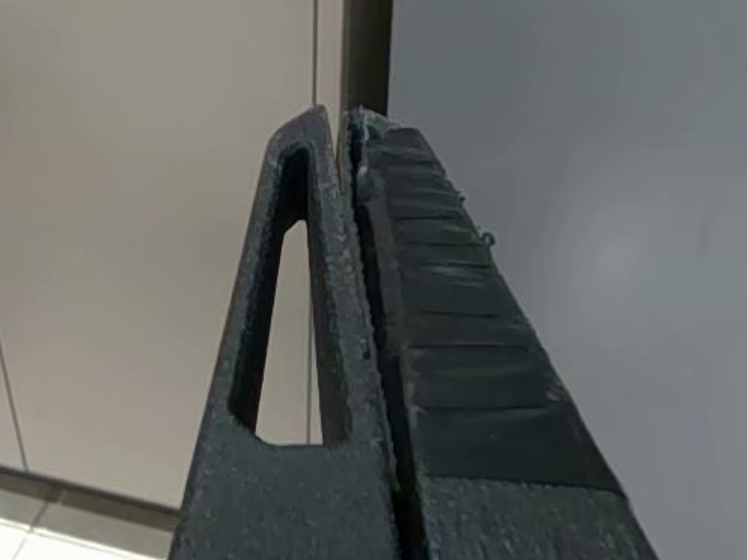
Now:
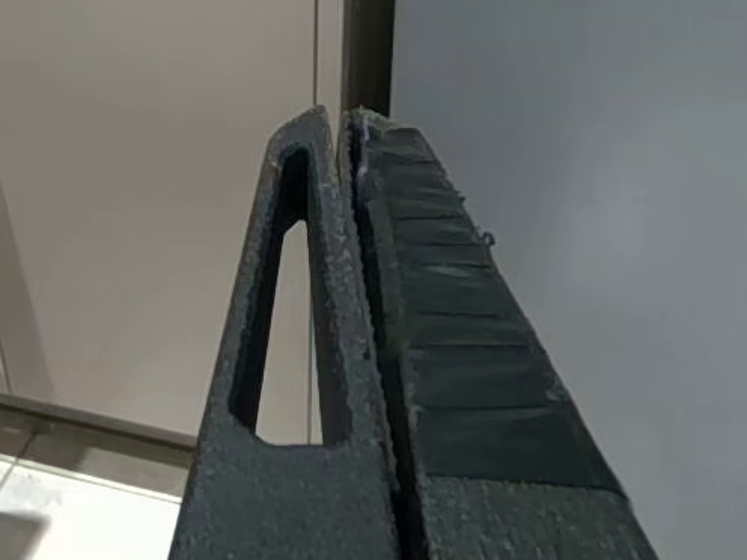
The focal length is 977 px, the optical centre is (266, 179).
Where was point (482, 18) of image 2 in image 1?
[463, 182]
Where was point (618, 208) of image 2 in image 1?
[587, 346]
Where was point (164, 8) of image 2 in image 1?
[174, 146]
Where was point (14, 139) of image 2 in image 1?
[32, 251]
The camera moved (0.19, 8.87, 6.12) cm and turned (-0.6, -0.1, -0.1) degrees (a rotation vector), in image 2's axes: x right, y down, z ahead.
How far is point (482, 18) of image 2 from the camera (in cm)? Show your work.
Same point in image 1: (463, 182)
Lens distortion: small
Corrected for the turn = (463, 182) rotated by (0.6, 0.1, 0.1) degrees = (465, 172)
Shift in y = 172 - 18 = 154 px
Pixels from centre = 172 - 179 = -7 px
Depth = (focal length × move down - pixels from centre × move ahead) / shift = (977 × 8.87 - (-7) × 6.12) / 154 = (8665.99 - (-42.84)) / 154 = 8708.83 / 154 = 56.6 cm
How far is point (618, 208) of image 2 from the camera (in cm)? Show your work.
Same point in image 1: (587, 346)
Lens distortion: small
Corrected for the turn = (587, 346) rotated by (0.6, 0.1, 0.1) degrees = (588, 336)
Shift in y = 336 - 208 = 128 px
Pixels from centre = 336 - 179 = 157 px
Depth = (focal length × move down - pixels from centre × move ahead) / shift = (977 × 8.87 - 157 × 6.12) / 128 = (8665.99 - 960.84) / 128 = 7705.15 / 128 = 60.2 cm
